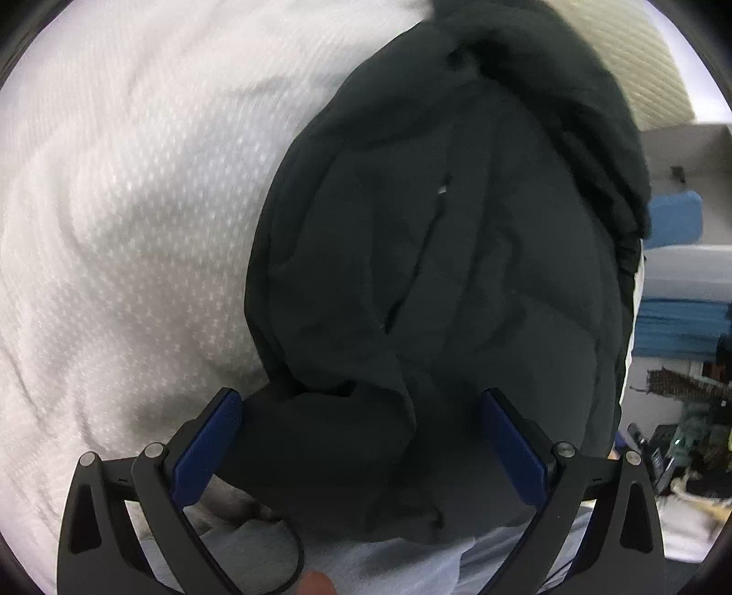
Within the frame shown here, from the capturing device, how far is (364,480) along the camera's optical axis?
0.315ft

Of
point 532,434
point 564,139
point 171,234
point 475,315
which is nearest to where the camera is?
point 532,434

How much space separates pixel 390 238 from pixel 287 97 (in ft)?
0.335

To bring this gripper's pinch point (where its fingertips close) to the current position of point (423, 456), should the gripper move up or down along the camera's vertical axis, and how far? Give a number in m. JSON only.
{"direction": "down", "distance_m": 0.032}

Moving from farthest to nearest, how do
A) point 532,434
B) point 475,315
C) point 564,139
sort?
point 564,139
point 475,315
point 532,434

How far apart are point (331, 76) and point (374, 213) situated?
0.345 feet

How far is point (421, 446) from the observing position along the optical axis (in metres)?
0.114

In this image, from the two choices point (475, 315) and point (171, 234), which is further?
point (475, 315)

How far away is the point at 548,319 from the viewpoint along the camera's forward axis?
14.4 centimetres

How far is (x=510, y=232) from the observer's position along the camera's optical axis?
144 mm

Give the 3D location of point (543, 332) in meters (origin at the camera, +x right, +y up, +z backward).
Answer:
(0.108, -0.015, -0.140)

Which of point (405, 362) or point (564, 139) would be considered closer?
point (405, 362)

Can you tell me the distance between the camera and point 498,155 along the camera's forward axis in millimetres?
148

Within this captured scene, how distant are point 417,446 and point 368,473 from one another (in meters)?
0.028

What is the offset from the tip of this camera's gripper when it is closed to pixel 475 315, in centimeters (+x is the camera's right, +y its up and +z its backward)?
(5.9, 3.0, -0.5)

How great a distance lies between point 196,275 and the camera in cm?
10.9

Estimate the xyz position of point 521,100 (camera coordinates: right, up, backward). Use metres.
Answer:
(0.142, 0.181, -0.167)

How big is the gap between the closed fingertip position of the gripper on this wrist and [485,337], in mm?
68

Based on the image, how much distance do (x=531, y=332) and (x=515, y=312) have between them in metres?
0.016

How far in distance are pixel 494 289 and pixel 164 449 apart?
0.163 meters

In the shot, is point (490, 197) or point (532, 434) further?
point (490, 197)

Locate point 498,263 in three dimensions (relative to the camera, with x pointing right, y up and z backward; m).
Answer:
(0.077, 0.024, -0.142)

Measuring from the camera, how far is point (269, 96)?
11.7cm

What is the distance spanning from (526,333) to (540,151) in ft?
0.494

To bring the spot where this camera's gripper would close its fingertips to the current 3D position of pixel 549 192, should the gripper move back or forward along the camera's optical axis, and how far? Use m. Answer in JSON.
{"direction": "forward", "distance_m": 0.027}

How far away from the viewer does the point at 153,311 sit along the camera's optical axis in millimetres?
100

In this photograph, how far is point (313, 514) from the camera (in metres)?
0.089
